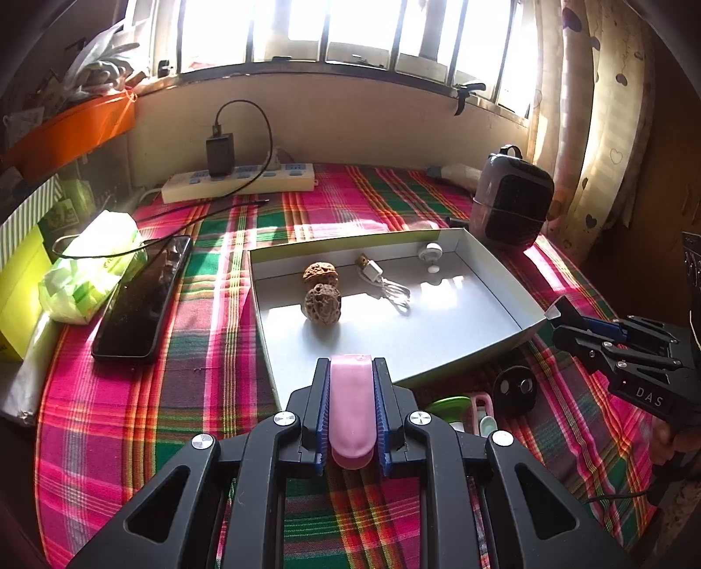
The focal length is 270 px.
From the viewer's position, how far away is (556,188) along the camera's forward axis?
1.305ft

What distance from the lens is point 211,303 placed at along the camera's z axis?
8.65 inches

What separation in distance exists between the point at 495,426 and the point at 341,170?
495 millimetres

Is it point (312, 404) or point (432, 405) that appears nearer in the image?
point (312, 404)

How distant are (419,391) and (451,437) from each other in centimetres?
11.8

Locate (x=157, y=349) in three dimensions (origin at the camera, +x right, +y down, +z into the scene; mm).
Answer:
(-155, 42, 175)

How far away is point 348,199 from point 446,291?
0.222 m

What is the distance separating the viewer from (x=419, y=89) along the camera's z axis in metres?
0.426

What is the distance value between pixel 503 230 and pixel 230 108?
0.510 metres

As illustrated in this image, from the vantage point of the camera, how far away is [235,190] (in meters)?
0.362

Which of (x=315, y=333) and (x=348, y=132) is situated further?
(x=348, y=132)

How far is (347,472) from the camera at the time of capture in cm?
14.0

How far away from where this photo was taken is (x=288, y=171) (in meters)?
0.393

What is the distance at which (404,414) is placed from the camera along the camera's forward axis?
0.264 ft

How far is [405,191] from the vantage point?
455 mm

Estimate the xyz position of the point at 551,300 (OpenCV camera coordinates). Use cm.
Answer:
(26.7, 0.4, 28.6)

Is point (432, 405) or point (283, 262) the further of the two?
point (283, 262)

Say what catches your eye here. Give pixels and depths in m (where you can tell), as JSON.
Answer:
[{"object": "tissue pack", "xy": [92, 267]}, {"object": "white knob", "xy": [430, 253], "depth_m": 0.279}, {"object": "dark phone", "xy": [140, 302], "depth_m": 0.196}, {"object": "black disc", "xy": [515, 390], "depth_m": 0.172}, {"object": "shallow white box", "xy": [500, 267], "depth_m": 0.255}, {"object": "small white cable", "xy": [386, 285]}]
